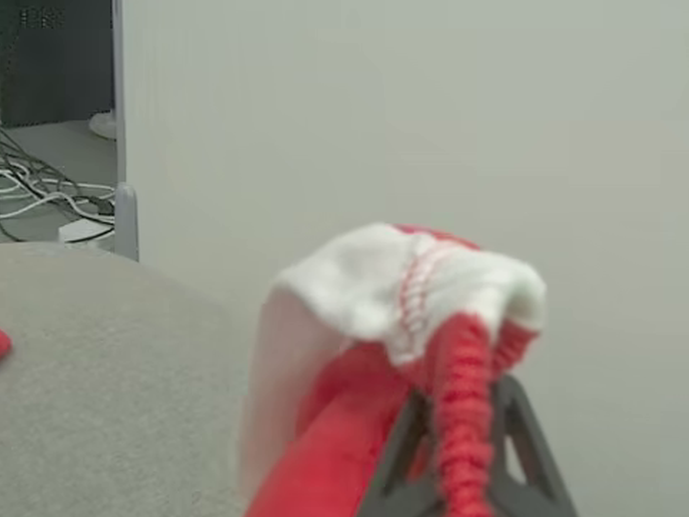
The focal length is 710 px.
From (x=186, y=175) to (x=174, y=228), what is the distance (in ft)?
0.30

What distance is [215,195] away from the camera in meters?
0.96

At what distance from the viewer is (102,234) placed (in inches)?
57.83

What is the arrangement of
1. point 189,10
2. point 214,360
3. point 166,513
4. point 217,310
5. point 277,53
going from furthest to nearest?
point 189,10 > point 277,53 > point 217,310 > point 214,360 > point 166,513

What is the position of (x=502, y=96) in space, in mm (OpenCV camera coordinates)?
(139, -143, 625)

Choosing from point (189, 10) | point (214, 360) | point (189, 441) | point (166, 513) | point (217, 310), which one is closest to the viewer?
point (166, 513)

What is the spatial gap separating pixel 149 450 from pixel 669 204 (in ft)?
1.36

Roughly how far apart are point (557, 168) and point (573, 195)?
1.08 inches

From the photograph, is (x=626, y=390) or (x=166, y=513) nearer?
(x=166, y=513)

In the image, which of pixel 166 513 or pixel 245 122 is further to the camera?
pixel 245 122

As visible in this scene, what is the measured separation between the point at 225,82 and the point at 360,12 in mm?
234

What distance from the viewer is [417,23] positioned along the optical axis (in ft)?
2.23

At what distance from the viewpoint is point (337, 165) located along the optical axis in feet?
2.59

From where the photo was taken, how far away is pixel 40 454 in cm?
34.7

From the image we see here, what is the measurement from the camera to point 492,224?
0.65 meters

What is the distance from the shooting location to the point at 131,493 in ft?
1.07

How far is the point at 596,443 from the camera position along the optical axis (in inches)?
23.94

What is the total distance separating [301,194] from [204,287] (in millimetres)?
260

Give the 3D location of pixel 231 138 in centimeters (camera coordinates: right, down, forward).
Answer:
(-13.3, -14.3, 91.5)

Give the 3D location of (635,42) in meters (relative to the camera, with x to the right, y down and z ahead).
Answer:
(0.223, -0.168, 0.530)

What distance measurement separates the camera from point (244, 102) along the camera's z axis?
2.901ft

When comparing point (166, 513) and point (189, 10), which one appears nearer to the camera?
point (166, 513)
